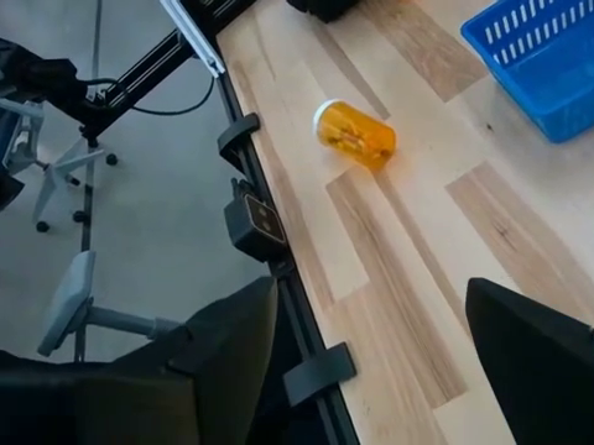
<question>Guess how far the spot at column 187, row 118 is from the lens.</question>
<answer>244 centimetres</answer>
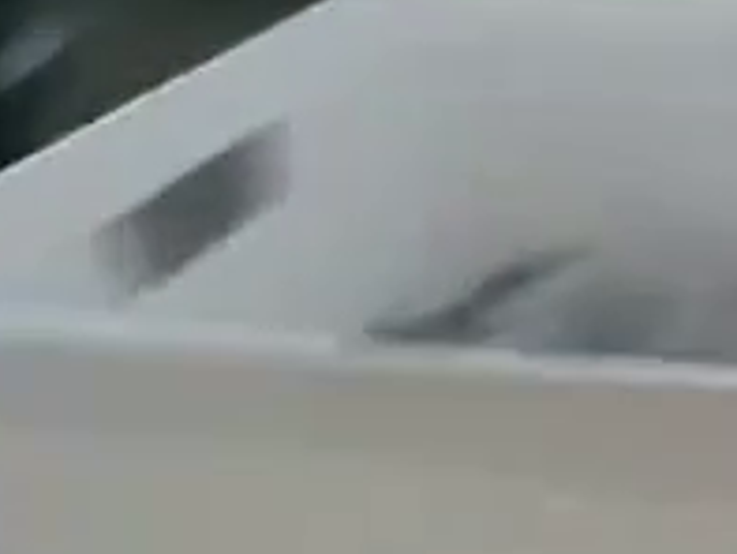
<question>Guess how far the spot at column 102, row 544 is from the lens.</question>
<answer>28 centimetres</answer>
